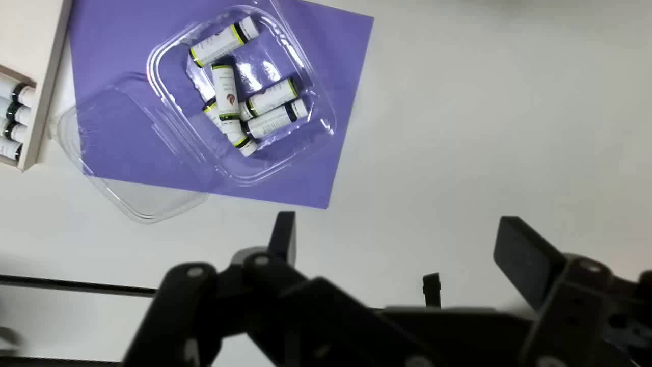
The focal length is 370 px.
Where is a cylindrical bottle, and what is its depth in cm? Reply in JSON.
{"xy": [222, 42], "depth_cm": 40.7}
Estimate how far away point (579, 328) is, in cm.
8.2
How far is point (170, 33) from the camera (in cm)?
41.8
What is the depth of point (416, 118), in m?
0.496
